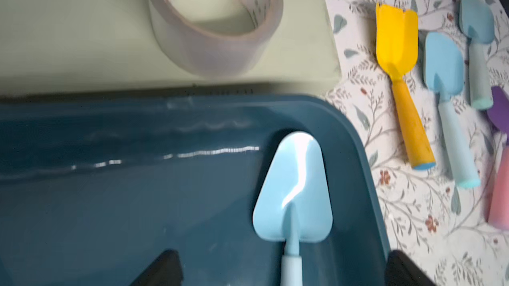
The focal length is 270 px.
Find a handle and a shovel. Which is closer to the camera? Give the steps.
Handle: at (413, 132), depth ~ 30.5 cm
Shovel: at (442, 70), depth ~ 37.1 cm
Comparison: 30.5 < 37.1
Answer: handle
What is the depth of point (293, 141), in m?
0.24
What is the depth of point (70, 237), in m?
0.19
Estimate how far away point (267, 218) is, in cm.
23.4
